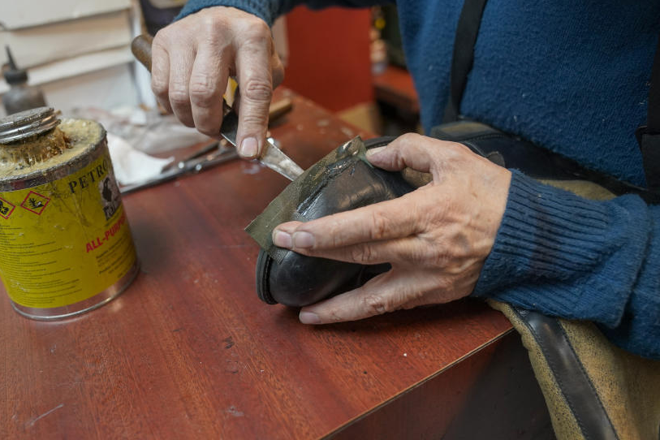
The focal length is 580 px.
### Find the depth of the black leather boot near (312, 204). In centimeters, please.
Approximately 35.3 centimeters.

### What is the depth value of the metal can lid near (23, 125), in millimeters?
Roughly 352 millimeters.

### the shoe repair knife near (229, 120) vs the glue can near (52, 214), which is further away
That's the shoe repair knife.

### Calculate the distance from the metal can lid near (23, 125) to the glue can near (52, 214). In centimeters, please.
~5.7 centimeters

